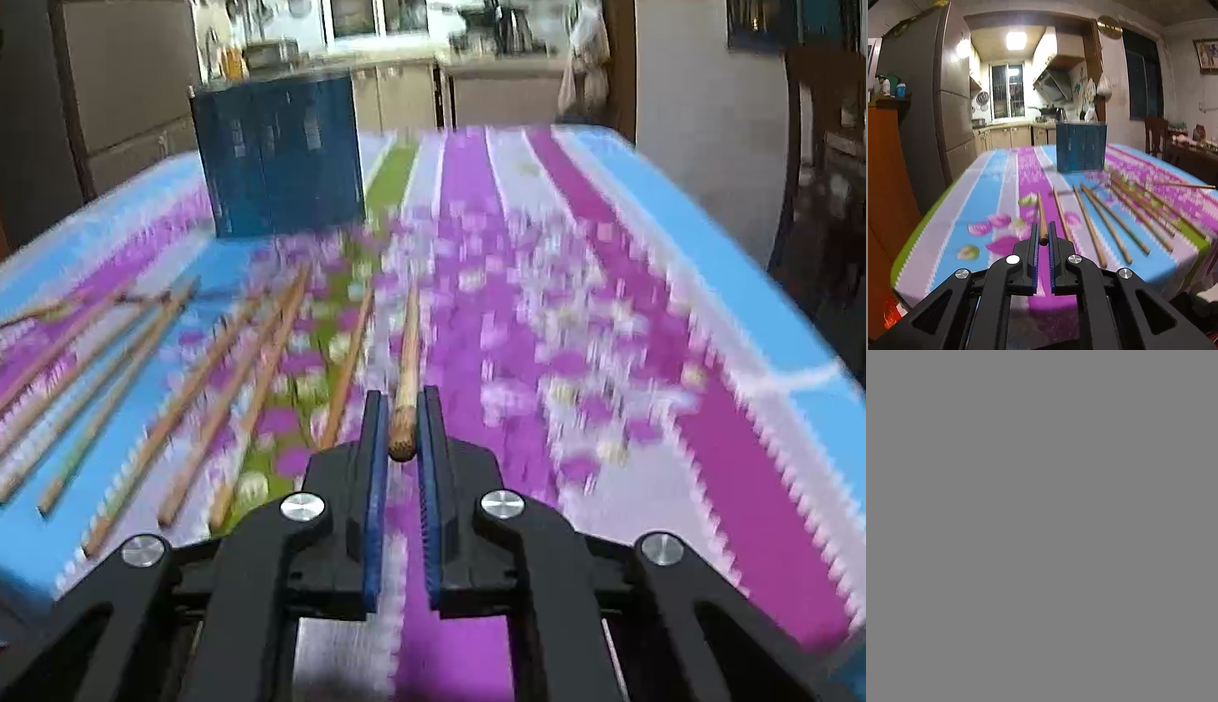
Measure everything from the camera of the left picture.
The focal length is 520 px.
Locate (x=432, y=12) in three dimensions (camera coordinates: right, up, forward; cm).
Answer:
(2.6, 233.4, 300.8)

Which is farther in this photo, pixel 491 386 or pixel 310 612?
pixel 491 386

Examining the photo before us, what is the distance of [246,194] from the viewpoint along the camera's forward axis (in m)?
0.411

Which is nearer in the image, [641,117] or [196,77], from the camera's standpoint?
[196,77]

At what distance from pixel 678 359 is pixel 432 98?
3020 mm

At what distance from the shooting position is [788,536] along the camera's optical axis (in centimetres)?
16.1

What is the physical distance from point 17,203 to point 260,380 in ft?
3.670

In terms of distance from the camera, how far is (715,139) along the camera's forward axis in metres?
1.434

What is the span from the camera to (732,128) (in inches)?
55.58

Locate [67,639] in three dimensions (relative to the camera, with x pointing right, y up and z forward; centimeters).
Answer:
(-4.8, -4.2, 4.9)

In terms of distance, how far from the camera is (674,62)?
4.220 ft

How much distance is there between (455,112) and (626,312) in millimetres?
1575

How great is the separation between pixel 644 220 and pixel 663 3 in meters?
1.303

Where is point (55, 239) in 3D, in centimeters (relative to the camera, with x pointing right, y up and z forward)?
(-46.1, 12.2, 49.4)

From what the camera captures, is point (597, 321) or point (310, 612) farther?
point (597, 321)

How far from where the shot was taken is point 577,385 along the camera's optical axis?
0.252m

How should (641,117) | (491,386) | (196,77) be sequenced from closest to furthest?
(491,386), (196,77), (641,117)

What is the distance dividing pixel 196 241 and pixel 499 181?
0.316m

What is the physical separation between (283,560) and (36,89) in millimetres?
1181

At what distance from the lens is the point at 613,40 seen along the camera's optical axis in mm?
1301

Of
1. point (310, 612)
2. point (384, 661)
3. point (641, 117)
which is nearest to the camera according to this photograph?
point (310, 612)

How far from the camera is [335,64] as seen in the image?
2780 millimetres

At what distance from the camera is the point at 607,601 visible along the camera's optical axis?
2.81 inches
